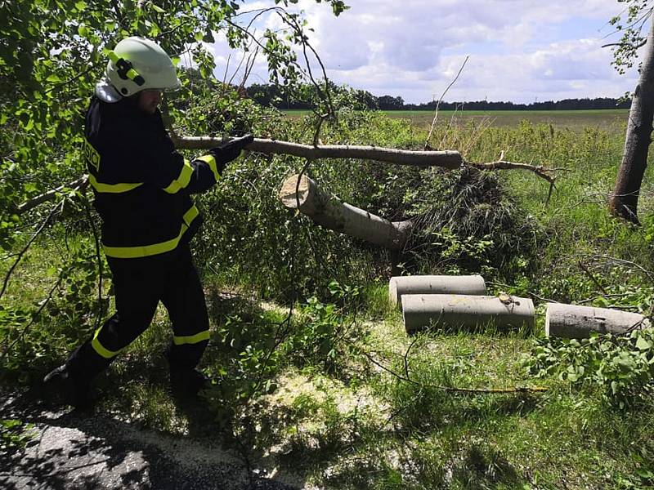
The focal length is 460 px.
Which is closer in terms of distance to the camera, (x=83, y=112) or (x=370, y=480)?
(x=370, y=480)

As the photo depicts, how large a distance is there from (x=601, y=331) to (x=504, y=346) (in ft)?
2.44

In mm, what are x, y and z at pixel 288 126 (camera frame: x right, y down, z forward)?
(-439, -1335, 5223)

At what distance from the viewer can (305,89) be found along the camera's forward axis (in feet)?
13.8

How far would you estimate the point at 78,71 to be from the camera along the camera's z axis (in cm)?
302

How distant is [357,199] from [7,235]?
3.70 m

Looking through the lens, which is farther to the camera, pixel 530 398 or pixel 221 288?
pixel 221 288

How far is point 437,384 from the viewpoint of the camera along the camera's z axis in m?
3.08

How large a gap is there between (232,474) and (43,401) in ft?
4.93

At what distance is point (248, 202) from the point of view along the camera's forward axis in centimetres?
470

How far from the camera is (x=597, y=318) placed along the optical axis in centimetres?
361

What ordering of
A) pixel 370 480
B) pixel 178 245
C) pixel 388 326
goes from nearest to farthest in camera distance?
pixel 370 480, pixel 178 245, pixel 388 326

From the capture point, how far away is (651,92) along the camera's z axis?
5289 millimetres

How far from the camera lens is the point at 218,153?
277cm

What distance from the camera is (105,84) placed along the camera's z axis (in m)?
2.52

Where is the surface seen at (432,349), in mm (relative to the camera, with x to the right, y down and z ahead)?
(830, 817, 3621)

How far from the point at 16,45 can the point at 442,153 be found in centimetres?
269

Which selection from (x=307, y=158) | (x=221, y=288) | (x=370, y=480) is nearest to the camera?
(x=370, y=480)

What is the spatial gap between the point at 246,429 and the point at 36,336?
5.70 ft

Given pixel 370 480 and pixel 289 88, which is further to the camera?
pixel 289 88

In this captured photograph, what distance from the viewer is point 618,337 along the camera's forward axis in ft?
9.50

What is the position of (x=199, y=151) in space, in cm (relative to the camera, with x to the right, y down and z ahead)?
(-137, -100, 495)

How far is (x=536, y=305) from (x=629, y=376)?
67.7 inches
